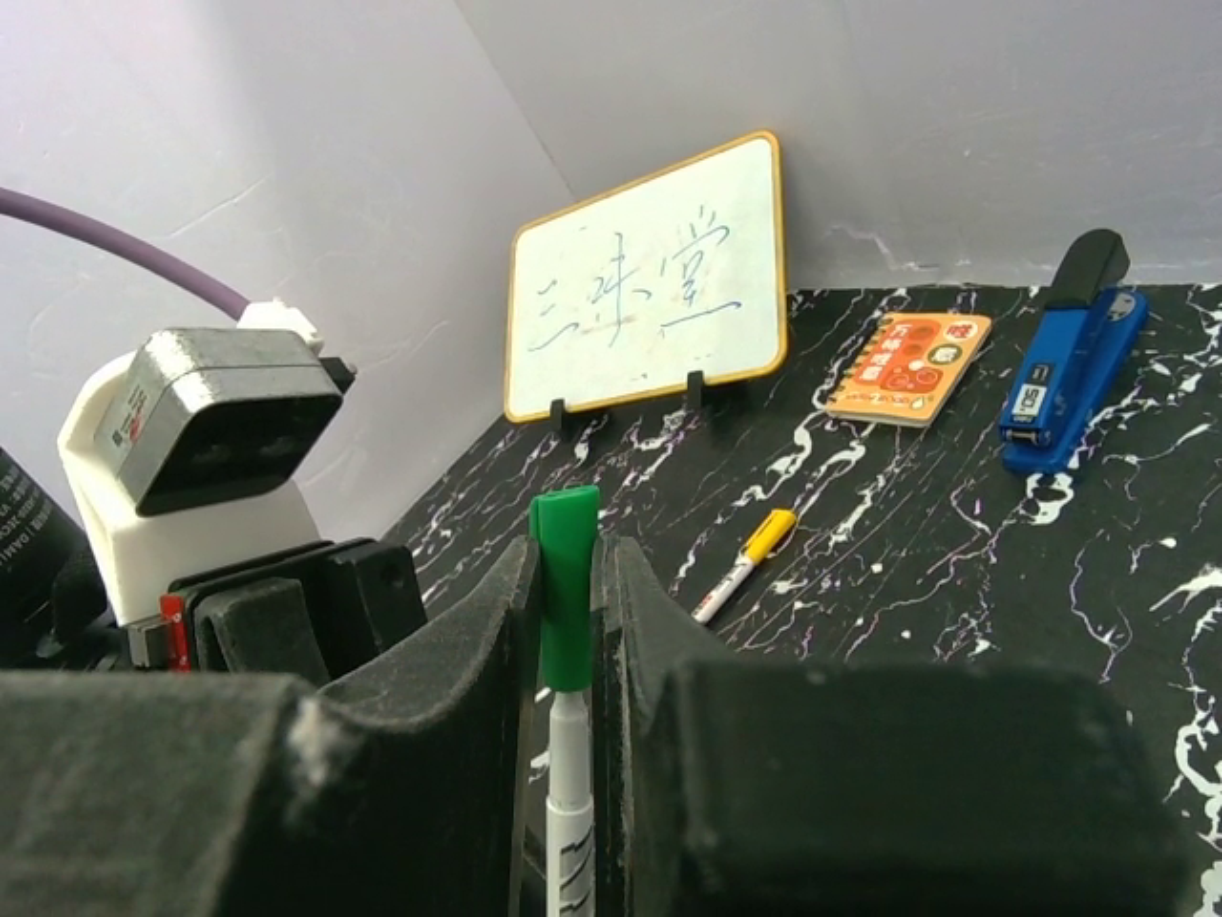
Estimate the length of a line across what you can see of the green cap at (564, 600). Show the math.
Real span ≈ 4.0 cm
Edges: (564, 491), (564, 690)
Span in pixels = 690 - 491 = 199 px
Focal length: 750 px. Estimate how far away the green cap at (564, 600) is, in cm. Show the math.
Depth = focal length · real span / span in pixels = 750 · 4.0 / 199 = 15.1 cm
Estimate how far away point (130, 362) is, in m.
0.164
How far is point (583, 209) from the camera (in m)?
0.730
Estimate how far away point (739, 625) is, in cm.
44.5
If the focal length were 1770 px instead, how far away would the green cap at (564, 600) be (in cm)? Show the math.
Depth = focal length · real span / span in pixels = 1770 · 4.0 / 199 = 35.6 cm
